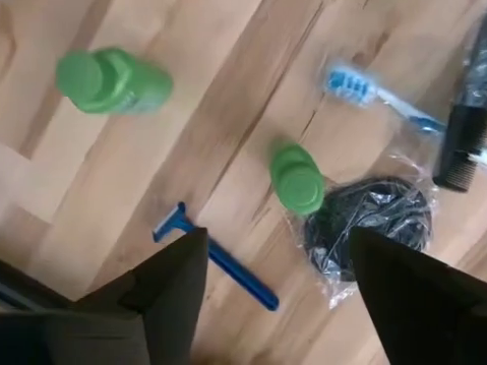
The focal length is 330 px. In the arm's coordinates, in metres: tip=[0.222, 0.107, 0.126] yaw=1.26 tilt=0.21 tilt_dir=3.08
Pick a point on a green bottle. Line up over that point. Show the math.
Green bottle: pixel (297, 179)
Going straight down, the gripper lands at: (281, 207)
Gap right in the picture ≈ 0.006 m
Gap up in the picture ≈ 0.013 m
Picture right, in the arm's axes = (cos(yaw), sin(yaw)) = (cos(1.26), sin(1.26)) = (0.306, 0.952)
Picture up, in the arm's axes = (-sin(yaw), cos(yaw)) = (-0.952, 0.306)
Move = gap right * picture right + gap up * picture up = 0.006 * (0.306, 0.952) + 0.013 * (-0.952, 0.306) = (-0.011, 0.010) m
Goal = tip + move = (0.222, 0.107) + (-0.011, 0.010) = (0.211, 0.117) m
Length of the move = sqrt((-0.011)^2 + 0.010^2) = 0.015 m
Lined up before the move (within 0.02 m)? 0.015 < 0.02, so yes
